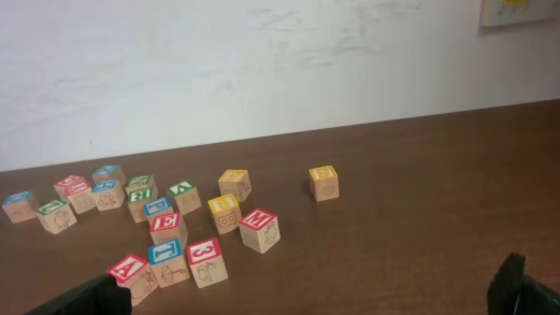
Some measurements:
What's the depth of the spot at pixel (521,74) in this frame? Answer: 0.593m
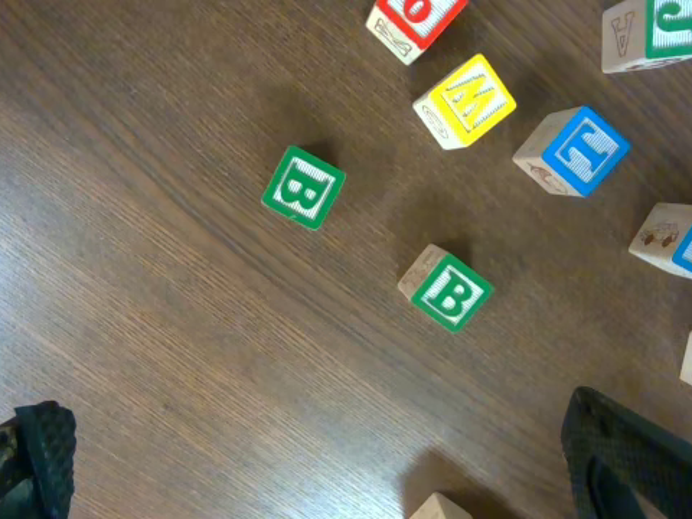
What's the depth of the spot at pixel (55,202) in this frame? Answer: 0.235m
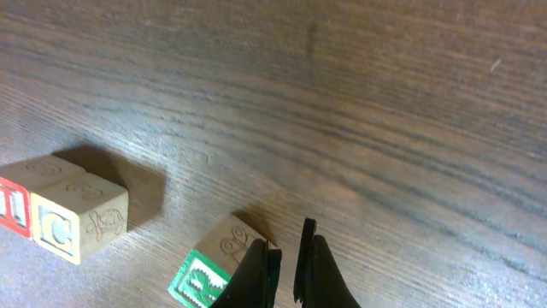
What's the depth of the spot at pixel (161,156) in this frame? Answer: 0.137m
